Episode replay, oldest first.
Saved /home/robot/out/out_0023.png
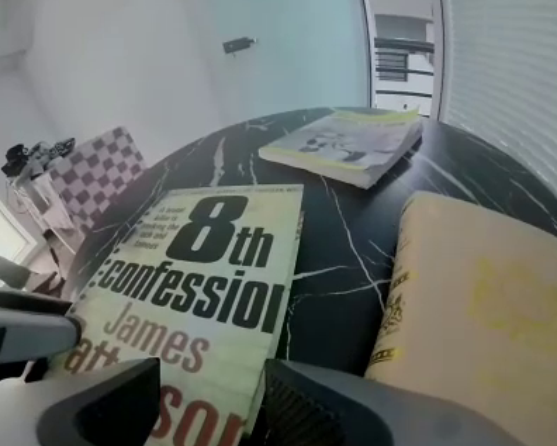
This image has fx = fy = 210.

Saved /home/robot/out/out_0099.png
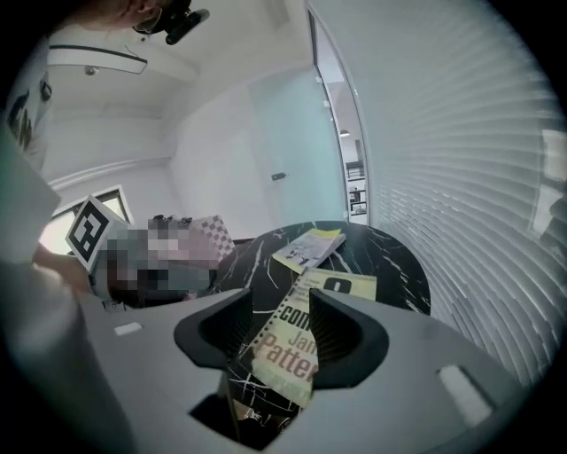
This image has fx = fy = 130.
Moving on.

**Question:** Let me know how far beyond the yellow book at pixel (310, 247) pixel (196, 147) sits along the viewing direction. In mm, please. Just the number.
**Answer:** 1299

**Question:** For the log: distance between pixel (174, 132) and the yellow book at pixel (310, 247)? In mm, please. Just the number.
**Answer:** 3076

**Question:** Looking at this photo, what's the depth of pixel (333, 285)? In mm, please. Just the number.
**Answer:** 251

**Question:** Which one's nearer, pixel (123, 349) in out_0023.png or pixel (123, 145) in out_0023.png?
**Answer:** pixel (123, 349) in out_0023.png

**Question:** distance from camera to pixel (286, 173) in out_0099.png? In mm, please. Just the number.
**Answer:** 1684

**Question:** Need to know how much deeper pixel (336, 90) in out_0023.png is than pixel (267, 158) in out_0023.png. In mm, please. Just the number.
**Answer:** 1105

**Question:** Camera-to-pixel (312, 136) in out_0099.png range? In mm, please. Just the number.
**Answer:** 1415

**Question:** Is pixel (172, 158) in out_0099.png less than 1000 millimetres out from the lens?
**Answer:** No

